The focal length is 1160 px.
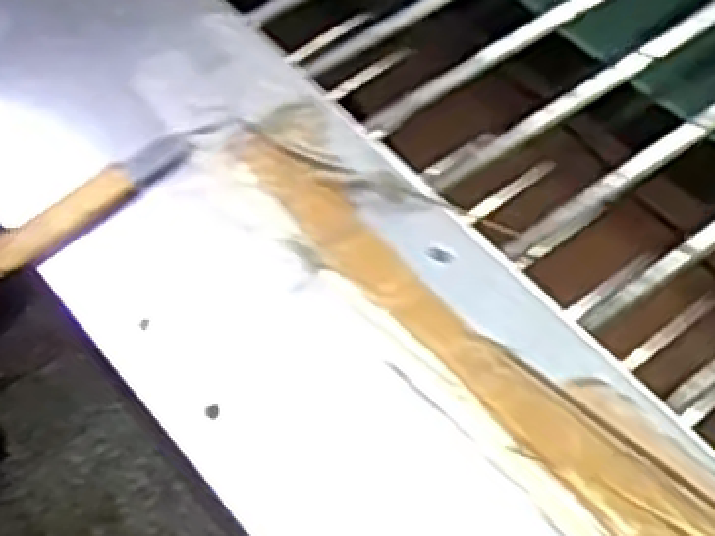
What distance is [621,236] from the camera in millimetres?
1223

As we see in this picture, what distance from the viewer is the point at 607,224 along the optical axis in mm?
1217

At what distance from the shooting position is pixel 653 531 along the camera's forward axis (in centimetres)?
65.9

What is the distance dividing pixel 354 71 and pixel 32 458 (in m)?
0.732

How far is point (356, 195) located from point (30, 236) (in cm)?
21.6

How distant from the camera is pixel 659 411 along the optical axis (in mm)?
700

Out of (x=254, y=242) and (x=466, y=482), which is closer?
(x=466, y=482)

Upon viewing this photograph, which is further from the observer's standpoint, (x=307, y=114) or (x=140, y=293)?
(x=307, y=114)

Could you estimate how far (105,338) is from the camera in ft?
2.300

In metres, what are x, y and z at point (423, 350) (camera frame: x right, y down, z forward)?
(0.037, 0.049, 0.705)

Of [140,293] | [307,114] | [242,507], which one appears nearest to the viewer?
[242,507]

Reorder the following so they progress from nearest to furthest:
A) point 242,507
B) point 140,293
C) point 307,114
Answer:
point 242,507 → point 140,293 → point 307,114

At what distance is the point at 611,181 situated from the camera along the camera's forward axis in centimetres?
85.3

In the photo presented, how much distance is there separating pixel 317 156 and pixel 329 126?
42mm

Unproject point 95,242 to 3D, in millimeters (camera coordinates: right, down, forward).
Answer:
(-172, -17, 743)

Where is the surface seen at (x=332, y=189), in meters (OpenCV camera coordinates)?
(-0.018, -0.052, 0.772)

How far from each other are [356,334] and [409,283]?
0.052 metres

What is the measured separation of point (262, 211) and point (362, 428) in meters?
0.168

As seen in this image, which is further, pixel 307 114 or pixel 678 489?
pixel 307 114

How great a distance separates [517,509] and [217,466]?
168mm

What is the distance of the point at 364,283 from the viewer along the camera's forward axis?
0.732 metres

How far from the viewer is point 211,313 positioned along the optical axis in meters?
0.711

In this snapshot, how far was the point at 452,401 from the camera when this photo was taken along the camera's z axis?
2.250 ft
